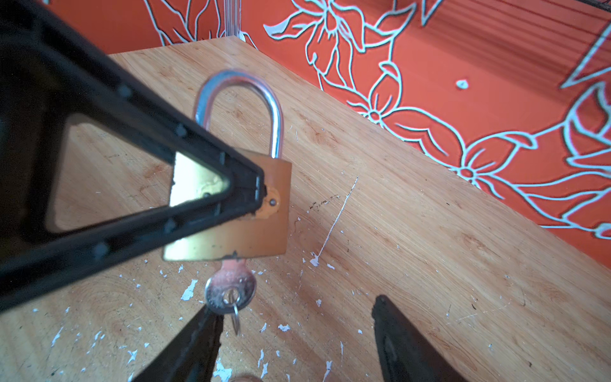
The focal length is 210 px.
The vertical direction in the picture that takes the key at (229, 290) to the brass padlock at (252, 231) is up.
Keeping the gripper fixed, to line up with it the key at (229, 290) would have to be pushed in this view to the right.
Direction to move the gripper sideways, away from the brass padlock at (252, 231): right.
